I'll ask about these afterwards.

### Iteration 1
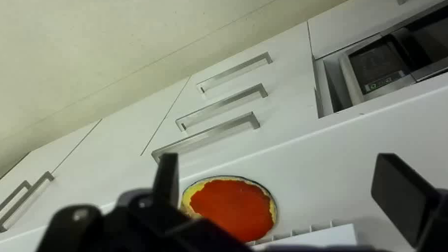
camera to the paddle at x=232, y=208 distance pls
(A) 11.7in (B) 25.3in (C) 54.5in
(B)

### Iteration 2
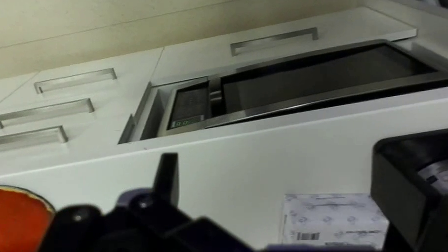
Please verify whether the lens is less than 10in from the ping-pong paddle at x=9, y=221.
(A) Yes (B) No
(B)
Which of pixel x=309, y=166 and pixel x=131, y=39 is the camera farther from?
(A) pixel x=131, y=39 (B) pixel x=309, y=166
(A)
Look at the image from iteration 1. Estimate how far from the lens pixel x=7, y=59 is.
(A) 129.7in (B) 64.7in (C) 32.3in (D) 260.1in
(B)
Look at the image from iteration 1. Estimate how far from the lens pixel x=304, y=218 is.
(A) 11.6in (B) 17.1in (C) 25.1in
(C)
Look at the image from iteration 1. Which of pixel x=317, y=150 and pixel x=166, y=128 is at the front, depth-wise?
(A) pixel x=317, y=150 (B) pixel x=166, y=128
(A)
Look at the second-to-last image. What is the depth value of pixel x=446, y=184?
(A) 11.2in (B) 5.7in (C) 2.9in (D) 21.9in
(D)
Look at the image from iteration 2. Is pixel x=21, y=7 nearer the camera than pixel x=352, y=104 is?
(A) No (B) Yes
(A)
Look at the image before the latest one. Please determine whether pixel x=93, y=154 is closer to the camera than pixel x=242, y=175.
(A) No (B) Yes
(A)
